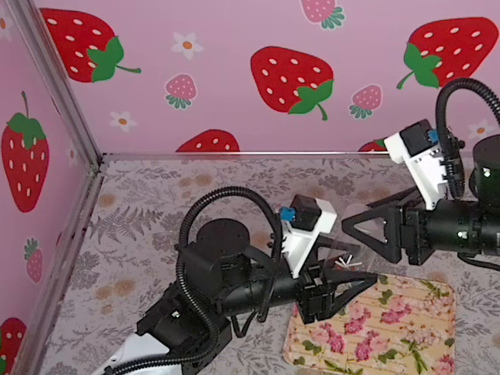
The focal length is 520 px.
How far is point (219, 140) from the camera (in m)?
1.249
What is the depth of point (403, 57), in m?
1.081
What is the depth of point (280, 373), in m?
0.910
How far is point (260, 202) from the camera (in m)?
0.550
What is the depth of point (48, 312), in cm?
102.5
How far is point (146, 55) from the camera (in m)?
1.074
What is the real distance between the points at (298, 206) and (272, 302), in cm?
12.0
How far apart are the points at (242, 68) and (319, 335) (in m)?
0.569
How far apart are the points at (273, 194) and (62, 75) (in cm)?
50.3
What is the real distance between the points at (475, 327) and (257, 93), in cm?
66.0
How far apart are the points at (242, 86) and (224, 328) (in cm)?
69.2
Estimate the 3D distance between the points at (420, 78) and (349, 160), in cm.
25.1
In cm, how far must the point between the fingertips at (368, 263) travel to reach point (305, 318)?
11.1
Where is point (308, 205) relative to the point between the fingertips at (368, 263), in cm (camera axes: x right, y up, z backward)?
-7.5, 7.4, 7.6
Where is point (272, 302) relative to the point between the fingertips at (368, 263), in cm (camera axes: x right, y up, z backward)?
-11.7, -4.0, 5.1
